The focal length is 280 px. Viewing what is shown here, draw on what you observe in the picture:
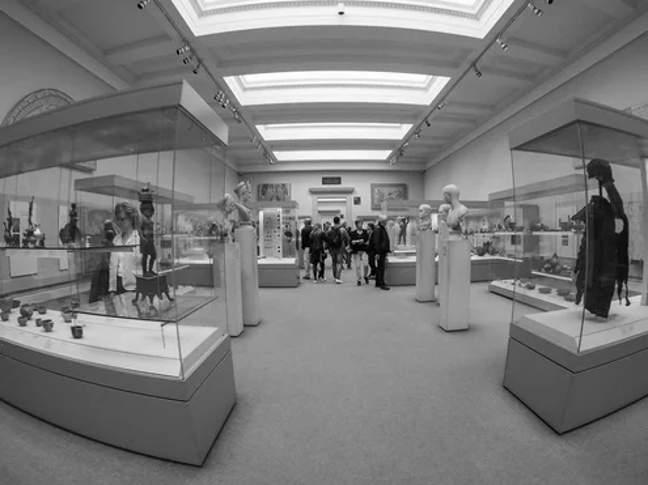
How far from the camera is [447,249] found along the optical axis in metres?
4.25

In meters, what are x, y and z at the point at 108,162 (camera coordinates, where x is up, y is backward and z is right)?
(0.75, -2.61, -1.99)

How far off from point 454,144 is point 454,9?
784cm

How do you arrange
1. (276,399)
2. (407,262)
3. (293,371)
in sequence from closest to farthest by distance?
1. (276,399)
2. (293,371)
3. (407,262)

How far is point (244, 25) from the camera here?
18.2 ft

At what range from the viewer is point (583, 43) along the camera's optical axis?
19.7ft

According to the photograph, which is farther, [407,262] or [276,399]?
[407,262]

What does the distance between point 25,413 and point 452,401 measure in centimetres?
342

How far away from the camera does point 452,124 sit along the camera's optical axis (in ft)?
36.0

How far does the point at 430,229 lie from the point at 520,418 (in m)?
4.54

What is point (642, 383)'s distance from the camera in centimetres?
225

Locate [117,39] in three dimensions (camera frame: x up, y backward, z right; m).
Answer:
(4.47, -6.05, -4.52)

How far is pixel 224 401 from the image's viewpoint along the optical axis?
2200mm

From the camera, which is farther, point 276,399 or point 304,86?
point 304,86

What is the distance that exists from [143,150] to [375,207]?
14714 millimetres

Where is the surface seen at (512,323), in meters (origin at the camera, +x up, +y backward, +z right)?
(-0.73, -2.52, 1.73)

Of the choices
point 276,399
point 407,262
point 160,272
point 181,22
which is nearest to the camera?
point 160,272

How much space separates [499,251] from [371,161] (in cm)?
942

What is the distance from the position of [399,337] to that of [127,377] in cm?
315

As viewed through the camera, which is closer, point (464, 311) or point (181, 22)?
point (464, 311)

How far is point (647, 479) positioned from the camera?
1.60 m

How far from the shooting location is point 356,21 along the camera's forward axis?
5.43 m

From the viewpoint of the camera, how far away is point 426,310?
17.3 ft
